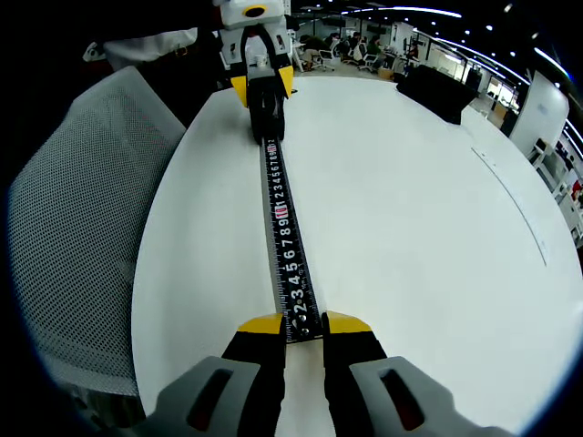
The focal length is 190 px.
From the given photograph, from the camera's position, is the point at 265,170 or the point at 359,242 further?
the point at 265,170

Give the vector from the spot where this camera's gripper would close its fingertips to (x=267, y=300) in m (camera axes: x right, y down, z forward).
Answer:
(-0.027, -0.005, 0.006)

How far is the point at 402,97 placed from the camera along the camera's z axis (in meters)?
0.401

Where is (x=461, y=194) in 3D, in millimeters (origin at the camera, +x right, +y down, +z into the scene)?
(219, -39, 190)

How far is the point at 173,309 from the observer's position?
0.407 ft

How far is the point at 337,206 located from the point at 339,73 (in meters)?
4.098

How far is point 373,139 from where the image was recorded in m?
0.250

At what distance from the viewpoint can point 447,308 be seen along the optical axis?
0.116 meters

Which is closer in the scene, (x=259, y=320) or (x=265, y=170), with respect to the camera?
(x=259, y=320)

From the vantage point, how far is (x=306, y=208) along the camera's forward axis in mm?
178

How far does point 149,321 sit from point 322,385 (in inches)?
5.85

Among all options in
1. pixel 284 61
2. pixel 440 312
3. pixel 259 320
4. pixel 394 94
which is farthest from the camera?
pixel 394 94

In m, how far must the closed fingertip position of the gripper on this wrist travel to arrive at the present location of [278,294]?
0.023

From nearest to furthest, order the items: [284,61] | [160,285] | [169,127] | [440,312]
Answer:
1. [440,312]
2. [160,285]
3. [284,61]
4. [169,127]

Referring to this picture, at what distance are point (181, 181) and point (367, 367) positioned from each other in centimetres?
25.9

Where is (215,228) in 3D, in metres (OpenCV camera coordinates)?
(-0.077, 0.005, 0.168)

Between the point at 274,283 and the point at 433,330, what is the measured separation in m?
0.134

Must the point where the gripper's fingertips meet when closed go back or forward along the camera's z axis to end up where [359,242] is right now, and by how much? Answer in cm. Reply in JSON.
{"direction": "forward", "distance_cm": 3.1}

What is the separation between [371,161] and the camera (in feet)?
0.715

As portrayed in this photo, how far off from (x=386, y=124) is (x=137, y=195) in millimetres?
416

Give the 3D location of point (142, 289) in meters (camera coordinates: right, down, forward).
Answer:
(-0.149, 0.063, 0.131)

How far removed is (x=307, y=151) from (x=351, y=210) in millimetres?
102

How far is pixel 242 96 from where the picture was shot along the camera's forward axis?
208mm

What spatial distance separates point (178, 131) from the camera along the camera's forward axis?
0.980ft

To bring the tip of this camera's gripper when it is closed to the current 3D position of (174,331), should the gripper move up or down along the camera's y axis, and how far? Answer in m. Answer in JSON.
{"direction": "down", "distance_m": 0.025}

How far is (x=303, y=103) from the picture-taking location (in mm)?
335

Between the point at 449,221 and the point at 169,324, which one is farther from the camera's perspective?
the point at 449,221
